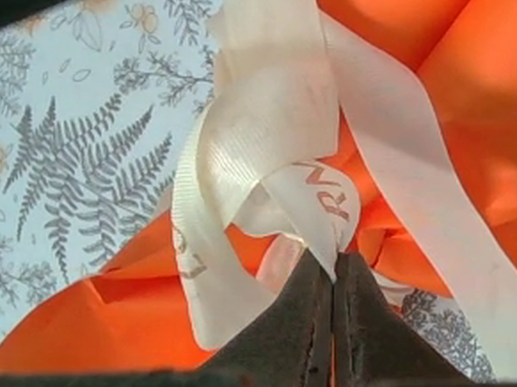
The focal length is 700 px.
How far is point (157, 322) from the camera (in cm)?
24.0
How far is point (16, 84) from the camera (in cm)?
37.4
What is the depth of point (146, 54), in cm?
33.4
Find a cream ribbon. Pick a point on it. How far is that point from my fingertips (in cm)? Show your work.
Where the fingertips would meet: pixel (336, 264), depth ≈ 14.9 cm
Cream ribbon: pixel (292, 70), depth ≈ 17.8 cm
Ahead = object depth - fingertip depth = 17.8 - 14.9 = 2.9 cm
Right of the fingertips ≈ -1.2 cm
Down from the fingertips ≈ -4.6 cm
Total distance = sqrt(ahead^2 + right^2 + down^2) = sqrt(2.9^2 + (-1.2)^2 + (-4.6)^2) = 5.6 cm
